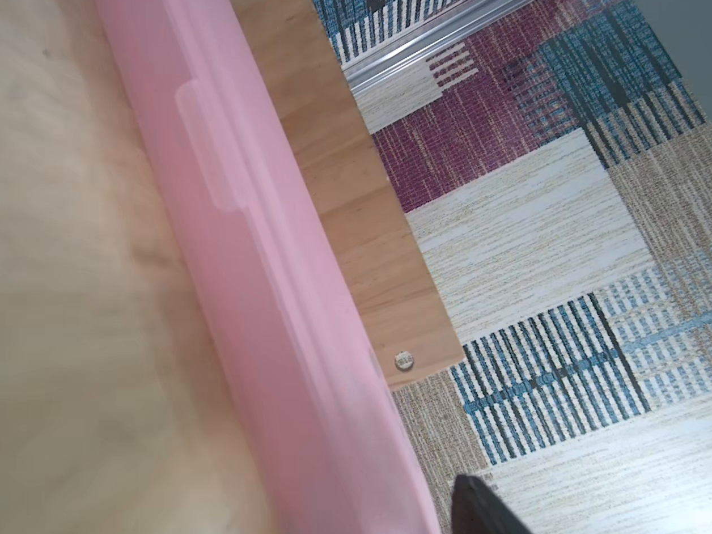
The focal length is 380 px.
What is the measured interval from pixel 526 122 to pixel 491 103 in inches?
2.27

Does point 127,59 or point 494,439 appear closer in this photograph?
point 127,59

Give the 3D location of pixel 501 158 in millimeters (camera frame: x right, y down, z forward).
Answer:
(217, -154, 608)

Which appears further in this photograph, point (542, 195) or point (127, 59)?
point (542, 195)

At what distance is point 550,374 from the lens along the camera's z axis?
0.571m

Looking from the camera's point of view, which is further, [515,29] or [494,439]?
[515,29]

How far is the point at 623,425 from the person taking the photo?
1.822 ft

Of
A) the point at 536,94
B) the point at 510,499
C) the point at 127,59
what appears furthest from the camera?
the point at 536,94

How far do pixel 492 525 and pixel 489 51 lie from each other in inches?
26.65

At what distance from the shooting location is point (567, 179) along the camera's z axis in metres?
0.594

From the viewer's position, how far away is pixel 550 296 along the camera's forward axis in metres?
0.581

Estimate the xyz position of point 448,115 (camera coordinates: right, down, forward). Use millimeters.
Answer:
(141, -223, 624)

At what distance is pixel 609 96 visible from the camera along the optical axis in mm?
598

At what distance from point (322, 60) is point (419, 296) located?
0.110 meters

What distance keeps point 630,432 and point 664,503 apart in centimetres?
9.1

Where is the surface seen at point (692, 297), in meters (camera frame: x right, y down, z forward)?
(0.448, 0.040, 0.560)

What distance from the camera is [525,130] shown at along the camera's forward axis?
0.608m

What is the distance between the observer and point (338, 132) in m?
0.173

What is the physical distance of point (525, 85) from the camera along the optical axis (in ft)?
2.015

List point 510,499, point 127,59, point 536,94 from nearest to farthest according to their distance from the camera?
point 127,59
point 510,499
point 536,94

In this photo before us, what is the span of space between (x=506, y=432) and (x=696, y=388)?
0.245 meters

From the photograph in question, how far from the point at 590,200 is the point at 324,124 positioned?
1.776ft

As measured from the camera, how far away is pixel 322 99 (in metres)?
0.174
